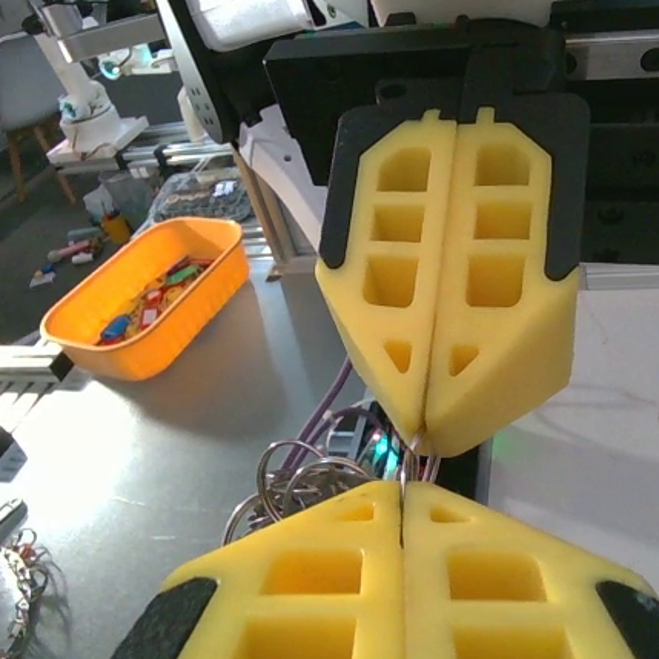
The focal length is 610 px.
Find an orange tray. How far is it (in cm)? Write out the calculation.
Location: (72, 323)
Edges: (80, 366), (225, 221)
Apparent size = √((225 − 80)² + (366 − 221)²) = 205 px
Actual size ≈ 24.5 cm
Distance from the camera = focal length × actual size / apparent size = 610 × 24.5 / 205 = 72.9 cm
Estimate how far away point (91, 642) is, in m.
0.45
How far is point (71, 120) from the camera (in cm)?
115.8
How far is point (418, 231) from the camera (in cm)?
12.0
